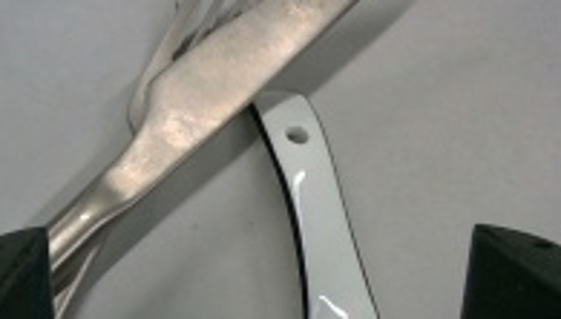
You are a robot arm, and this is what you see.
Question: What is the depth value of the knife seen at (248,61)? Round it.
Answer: 6 inches

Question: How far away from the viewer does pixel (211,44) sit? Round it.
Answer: 6 inches

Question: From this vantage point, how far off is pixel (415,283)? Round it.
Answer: 7 inches

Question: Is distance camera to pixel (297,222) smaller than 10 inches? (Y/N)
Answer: Y

